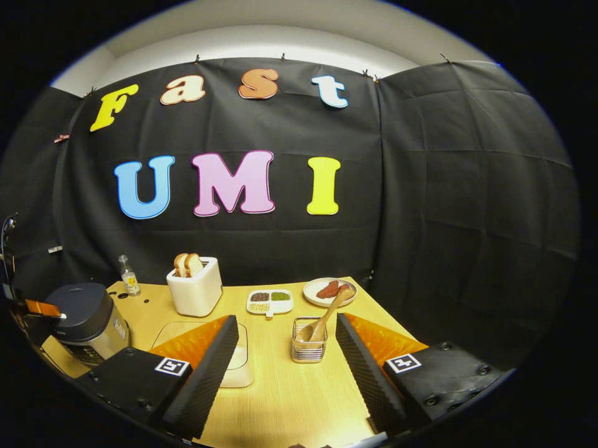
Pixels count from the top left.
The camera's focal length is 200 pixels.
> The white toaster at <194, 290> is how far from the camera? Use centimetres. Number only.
49.9
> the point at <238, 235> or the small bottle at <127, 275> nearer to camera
small bottle at <127, 275>
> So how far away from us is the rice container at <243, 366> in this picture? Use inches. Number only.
12.8
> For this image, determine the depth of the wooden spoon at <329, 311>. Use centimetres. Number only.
40.3
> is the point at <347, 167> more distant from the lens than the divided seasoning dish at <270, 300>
yes
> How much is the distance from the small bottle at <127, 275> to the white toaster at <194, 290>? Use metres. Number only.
0.351
